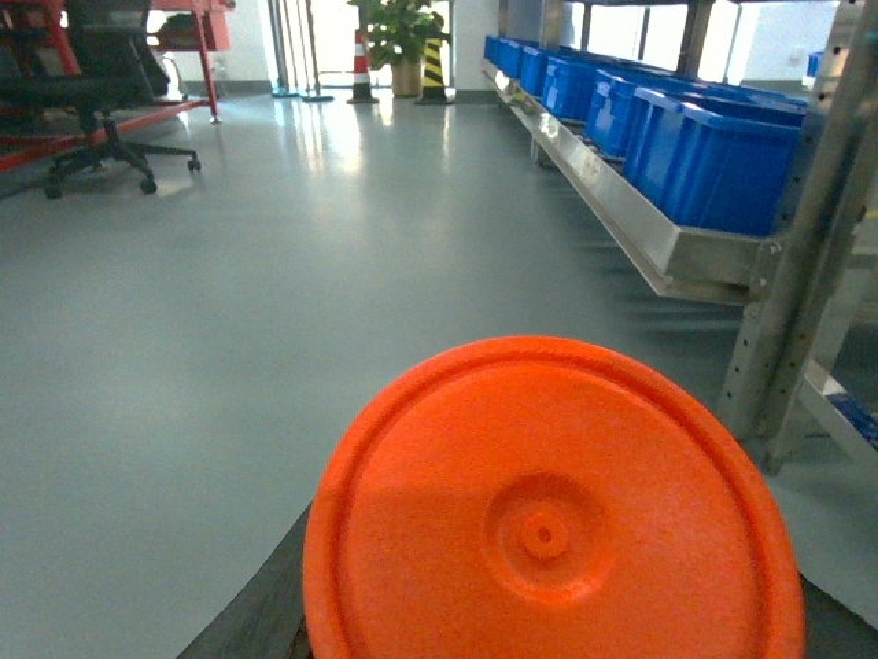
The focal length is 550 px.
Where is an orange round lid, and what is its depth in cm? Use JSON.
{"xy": [531, 500], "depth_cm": 6.6}
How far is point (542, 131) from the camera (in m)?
1.74
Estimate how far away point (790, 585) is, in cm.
6.2
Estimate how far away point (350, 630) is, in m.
0.06
